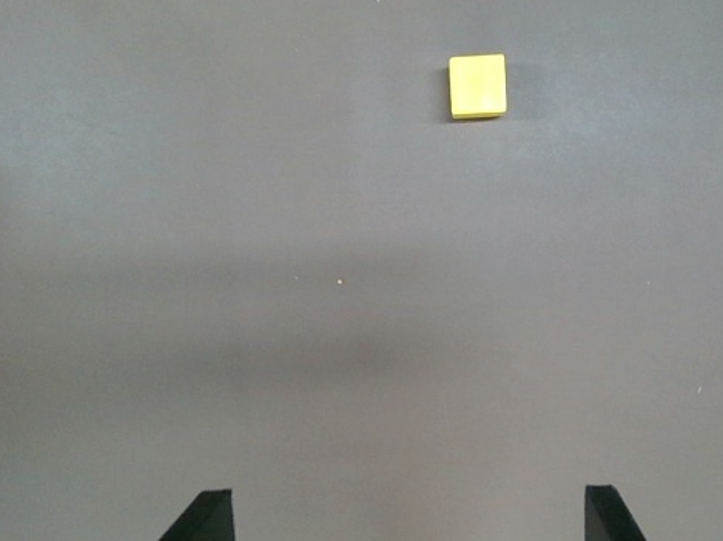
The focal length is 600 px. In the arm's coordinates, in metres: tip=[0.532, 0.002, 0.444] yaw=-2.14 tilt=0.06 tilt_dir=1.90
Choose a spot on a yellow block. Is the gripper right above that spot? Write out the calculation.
Yellow block: pixel (478, 77)
Going straight down, the gripper lands at: (451, 267)
Offset right in the image ≈ 0.027 m
Offset up in the image ≈ 0.176 m
Image right, in the arm's axes = (cos(yaw), sin(yaw)) = (cos(-2.14), sin(-2.14)) = (-0.539, -0.842)
Image up, in the arm's axes = (-sin(yaw), cos(yaw)) = (0.842, -0.539)
Move = offset right * image right + offset up * image up = 0.027 * (-0.539, -0.842) + 0.176 * (0.842, -0.539) = (0.134, -0.118) m
New position = tip + move = (0.532, 0.002) + (0.134, -0.118) = (0.666, -0.116) m
Length of the move = sqrt(0.134^2 + (-0.118)^2) = 0.179 m
Lined up (within 0.02 m)? 0.179 >= 0.02, so no
